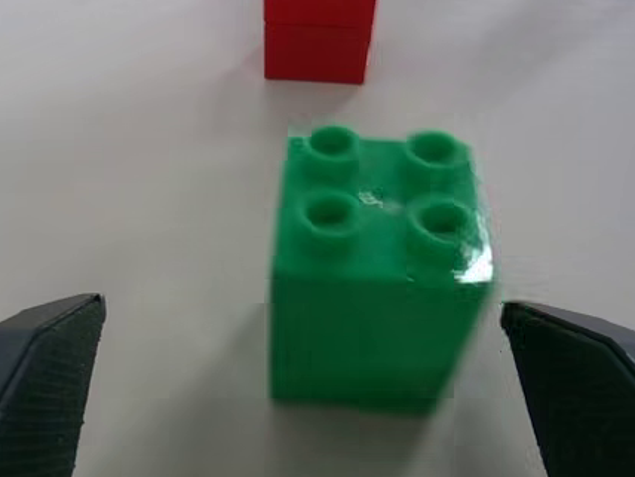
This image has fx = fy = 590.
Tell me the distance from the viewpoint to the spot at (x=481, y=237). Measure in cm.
8.9cm
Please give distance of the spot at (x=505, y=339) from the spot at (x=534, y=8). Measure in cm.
14.6cm
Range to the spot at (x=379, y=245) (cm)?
9.0cm
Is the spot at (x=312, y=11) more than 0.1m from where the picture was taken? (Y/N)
Y
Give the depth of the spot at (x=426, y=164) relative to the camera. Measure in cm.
9.6cm
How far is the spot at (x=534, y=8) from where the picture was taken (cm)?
21.6cm
